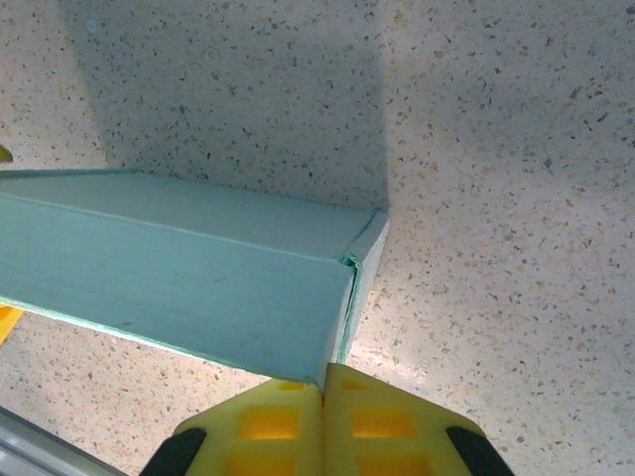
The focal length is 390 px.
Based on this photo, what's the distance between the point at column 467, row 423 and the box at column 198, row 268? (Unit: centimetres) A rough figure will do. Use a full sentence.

distance from the point at column 467, row 423 to the box at column 198, row 268 is roughly 7 centimetres

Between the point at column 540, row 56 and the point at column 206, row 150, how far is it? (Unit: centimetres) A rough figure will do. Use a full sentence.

Going straight from the point at column 206, row 150 to the point at column 540, row 56 covers 17 centimetres.

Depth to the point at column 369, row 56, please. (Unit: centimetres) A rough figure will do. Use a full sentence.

In this image, the depth of the point at column 369, row 56 is roughly 19 centimetres.

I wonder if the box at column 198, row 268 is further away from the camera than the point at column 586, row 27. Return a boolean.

False

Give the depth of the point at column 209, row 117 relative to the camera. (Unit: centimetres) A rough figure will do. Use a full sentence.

The point at column 209, row 117 sits 21 centimetres from the camera.

